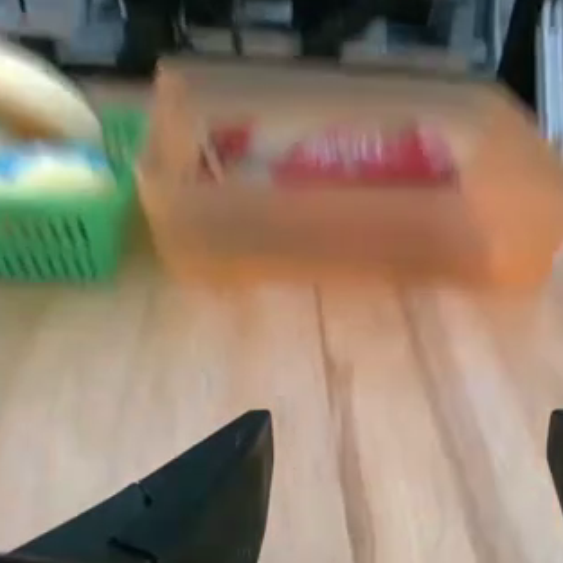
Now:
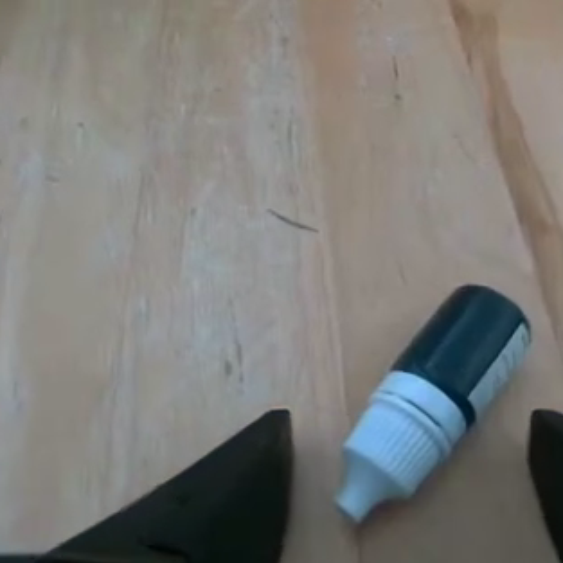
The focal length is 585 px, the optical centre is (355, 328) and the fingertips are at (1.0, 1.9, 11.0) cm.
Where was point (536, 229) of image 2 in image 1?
[358, 538]
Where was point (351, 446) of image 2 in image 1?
out of view
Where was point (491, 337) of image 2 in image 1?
out of view
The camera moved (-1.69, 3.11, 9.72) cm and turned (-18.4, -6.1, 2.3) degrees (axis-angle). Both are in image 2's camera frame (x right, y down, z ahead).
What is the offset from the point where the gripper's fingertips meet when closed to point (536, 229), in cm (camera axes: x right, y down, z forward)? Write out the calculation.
Same point in image 1: (358, 538)
Lens distortion: small
Corrected for the turn = (358, 538) rotated by (18.4, 6.1, -2.3) degrees = (423, 341)
Parallax in x = 423 - 536 = -113 px
Pixels from centre = 423 - 355 = 68 px
Depth = (focal length * move right - pixels from centre * move ahead) / parallax = (585 * (-1.69) - 68 * 9.72) / (-113) = (-988.65 - 660.96) / (-113) = -1649.61 / (-113) = 14.6 cm
Right of the camera = (x - centre x) * depth / focal length = (536 - 355) * 14.6 / 585 = 4.5 cm
Down from the camera = (y - centre y) * depth / focal length = (229 - 328) * 14.6 / 585 = -2.5 cm
Offset = (right, down, depth) - fingertips = (4.5, -2.5, 14.6) - (1.0, 1.9, 11.0) = (3.5, -4.4, 3.6) cm
Between the fingers? no
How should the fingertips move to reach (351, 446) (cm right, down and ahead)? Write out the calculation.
Same point in image 1: out of view, so can't triangulate
Depth by eye: about 10.2 cm
Right of the camera = (x - centre x) * depth / focal length = (351 - 355) * 10.2 / 585 = -0.1 cm
Down from the camera = (y - centre y) * depth / focal length = (446 - 328) * 10.2 / 585 = 2.1 cm
Offset = (right, down, depth) - fingertips = (-0.1, 2.1, 10.2) - (1.0, 1.9, 11.0) = (-1.1, 0.2, -0.8) cm
Between the fingers? yes
